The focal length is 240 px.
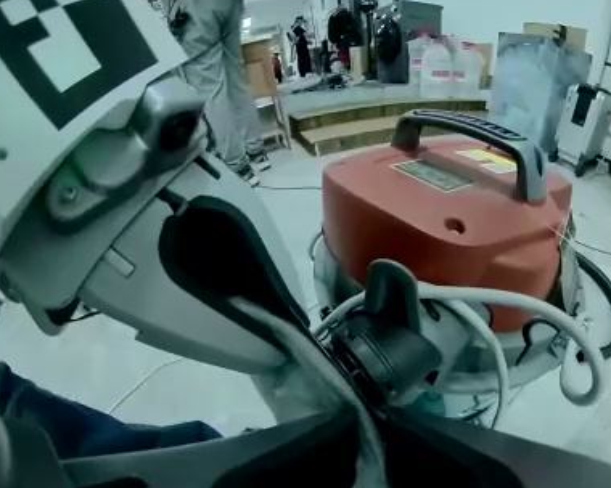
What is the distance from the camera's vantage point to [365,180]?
0.17 metres

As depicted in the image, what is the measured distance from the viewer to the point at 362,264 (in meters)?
0.16

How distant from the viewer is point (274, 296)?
13.7cm

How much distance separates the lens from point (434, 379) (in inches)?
5.29

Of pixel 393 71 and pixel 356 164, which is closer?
pixel 356 164

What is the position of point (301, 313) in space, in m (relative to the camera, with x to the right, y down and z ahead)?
(-0.003, 0.041, 0.139)

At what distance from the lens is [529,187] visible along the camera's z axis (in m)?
0.12

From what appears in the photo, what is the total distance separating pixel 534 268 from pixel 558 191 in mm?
110

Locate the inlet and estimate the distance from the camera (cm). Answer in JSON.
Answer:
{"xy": [391, 334], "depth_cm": 12.0}

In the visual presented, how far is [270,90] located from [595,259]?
6.497 ft

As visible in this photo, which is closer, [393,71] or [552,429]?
[552,429]

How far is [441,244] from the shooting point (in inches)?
4.39

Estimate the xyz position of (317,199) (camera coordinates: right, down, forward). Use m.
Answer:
(0.051, -0.201, 1.119)

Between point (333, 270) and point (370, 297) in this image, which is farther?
point (333, 270)

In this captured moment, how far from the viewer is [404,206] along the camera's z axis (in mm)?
137

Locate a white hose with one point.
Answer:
(537,304)

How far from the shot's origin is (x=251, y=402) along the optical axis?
0.50 meters

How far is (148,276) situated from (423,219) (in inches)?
5.17

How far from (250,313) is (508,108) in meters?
2.21
